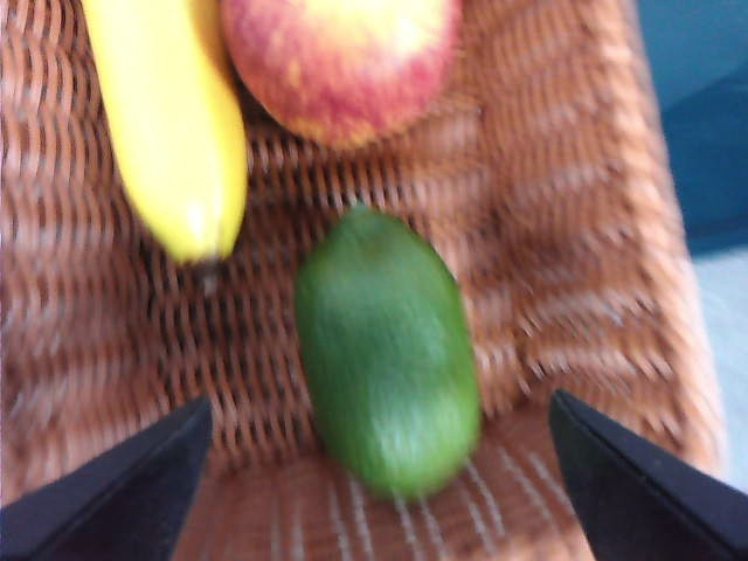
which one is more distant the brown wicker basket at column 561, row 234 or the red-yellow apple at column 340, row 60 It would be the brown wicker basket.
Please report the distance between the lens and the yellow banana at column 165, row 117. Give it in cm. Estimated at 15.3 centimeters.
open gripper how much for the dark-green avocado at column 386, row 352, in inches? Around 2.0 inches, I'd say.
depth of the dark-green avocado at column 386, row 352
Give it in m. The dark-green avocado at column 386, row 352 sits about 0.143 meters away.
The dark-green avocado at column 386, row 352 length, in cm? Approximately 8.8 centimeters.
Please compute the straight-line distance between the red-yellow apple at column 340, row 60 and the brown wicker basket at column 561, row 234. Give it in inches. That's roughly 3.6 inches.
